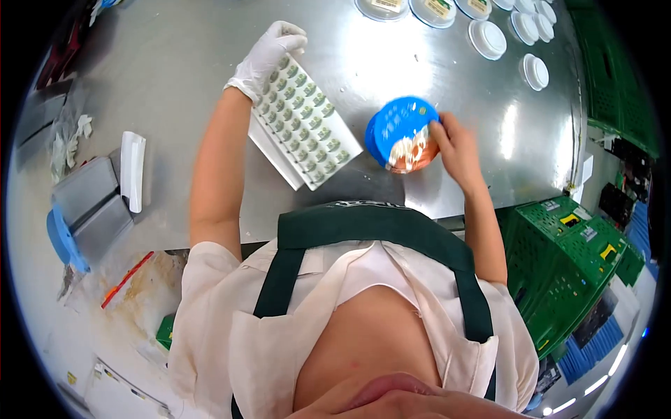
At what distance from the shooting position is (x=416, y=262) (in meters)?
0.223

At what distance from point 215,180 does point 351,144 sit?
189mm

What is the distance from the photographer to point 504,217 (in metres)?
0.582

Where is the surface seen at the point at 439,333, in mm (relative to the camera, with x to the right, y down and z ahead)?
(87, 103, 145)

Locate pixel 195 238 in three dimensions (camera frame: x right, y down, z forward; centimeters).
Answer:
(-19.0, 3.5, 24.4)

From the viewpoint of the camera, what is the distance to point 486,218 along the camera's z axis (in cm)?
28.0

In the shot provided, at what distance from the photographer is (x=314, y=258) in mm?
220

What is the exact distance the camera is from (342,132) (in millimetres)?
283

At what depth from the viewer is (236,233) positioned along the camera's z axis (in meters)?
0.311

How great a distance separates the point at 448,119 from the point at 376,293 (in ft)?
0.884

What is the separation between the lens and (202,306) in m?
0.161

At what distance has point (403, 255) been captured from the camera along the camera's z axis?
22.7cm

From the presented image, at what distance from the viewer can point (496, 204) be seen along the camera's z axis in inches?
19.59

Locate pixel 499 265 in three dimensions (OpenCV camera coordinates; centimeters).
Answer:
(27.8, 9.1, 28.1)
